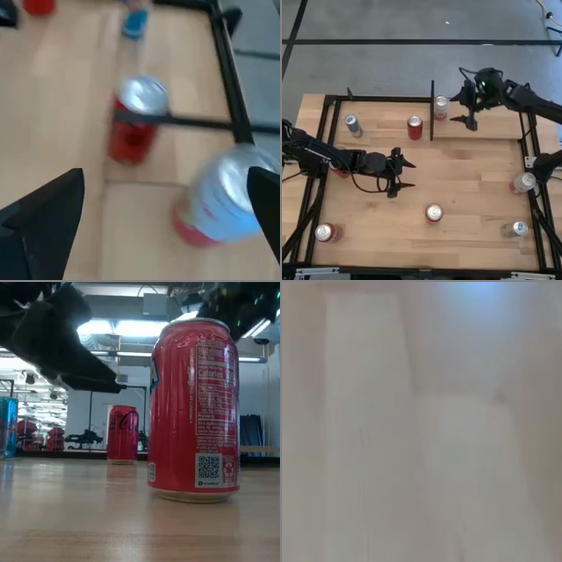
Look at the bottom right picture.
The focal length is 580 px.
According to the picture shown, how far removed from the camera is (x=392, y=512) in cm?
25.5

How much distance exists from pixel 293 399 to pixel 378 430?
49mm

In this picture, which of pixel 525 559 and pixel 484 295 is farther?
pixel 484 295

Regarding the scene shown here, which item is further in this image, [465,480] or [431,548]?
[465,480]

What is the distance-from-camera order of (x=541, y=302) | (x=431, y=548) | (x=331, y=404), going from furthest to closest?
1. (x=541, y=302)
2. (x=331, y=404)
3. (x=431, y=548)

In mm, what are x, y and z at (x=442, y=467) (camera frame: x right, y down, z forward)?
(9, 21, 275)

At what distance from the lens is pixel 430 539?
24.7cm

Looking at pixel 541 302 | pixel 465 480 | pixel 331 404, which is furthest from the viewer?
pixel 541 302

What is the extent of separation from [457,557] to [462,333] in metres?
0.154

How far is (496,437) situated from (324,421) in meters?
0.085

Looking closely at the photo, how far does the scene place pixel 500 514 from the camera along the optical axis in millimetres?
260

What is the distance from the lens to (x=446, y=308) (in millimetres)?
368

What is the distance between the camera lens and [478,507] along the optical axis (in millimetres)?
262

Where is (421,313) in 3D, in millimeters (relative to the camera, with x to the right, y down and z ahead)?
(-2, -66, 362)

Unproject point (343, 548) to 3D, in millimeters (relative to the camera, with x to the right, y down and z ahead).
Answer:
(-33, 53, 239)

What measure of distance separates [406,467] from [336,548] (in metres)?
0.054

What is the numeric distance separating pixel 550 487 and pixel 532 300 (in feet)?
0.497

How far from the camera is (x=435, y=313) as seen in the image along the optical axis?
363 mm

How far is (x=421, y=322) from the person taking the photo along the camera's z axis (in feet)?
1.167

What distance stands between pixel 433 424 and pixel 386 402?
0.027m

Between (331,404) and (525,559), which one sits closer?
(525,559)

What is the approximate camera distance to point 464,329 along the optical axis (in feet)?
1.163

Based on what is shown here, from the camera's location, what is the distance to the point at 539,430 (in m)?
0.298
